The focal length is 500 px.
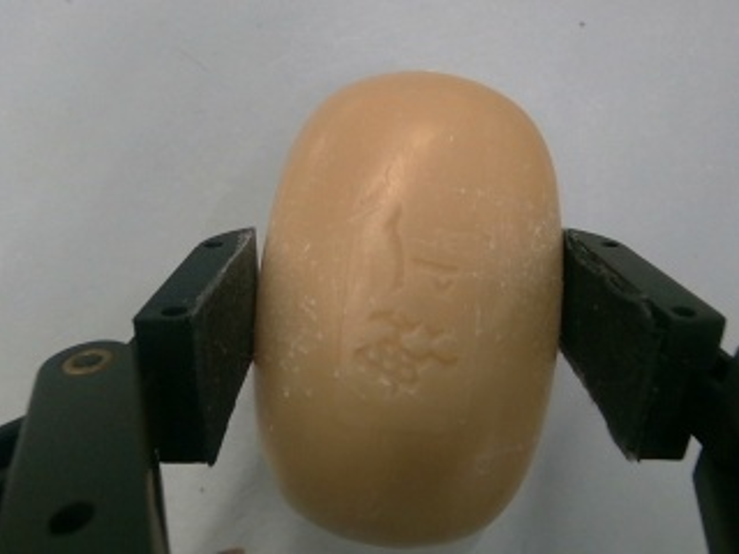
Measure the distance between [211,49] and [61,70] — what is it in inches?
1.70

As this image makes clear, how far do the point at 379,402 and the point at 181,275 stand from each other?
0.038 metres

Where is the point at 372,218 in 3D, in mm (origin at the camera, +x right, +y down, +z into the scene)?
(1, -9, 81)

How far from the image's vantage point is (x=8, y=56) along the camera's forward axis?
14.3 centimetres

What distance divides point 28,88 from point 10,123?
11 mm

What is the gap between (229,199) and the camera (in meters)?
0.134

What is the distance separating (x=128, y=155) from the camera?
0.137 m

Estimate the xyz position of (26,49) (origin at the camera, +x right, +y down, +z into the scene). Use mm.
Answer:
(-99, -65, 143)

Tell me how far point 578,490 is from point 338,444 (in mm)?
74

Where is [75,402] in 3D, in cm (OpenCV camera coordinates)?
(-3.6, 1.6, 6.1)

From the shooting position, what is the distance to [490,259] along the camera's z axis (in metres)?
0.081

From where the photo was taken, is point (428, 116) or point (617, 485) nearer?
point (428, 116)

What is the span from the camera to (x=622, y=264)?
8.5 cm

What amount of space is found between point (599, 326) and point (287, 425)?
5.5 cm

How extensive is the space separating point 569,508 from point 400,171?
9.4 centimetres

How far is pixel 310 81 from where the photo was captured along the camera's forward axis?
0.140 meters

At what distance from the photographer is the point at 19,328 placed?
13.0 centimetres

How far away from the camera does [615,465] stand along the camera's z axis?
0.401 ft

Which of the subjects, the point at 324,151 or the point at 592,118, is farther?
the point at 592,118

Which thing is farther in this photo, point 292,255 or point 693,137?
point 693,137

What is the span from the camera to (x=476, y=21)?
14.2cm
